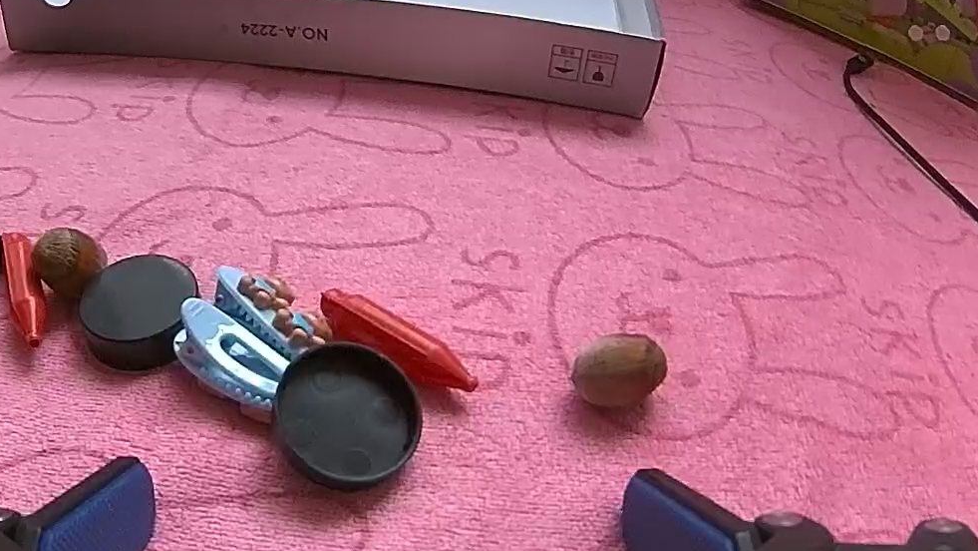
Edge to edge, the cap spans 35 millimeters.
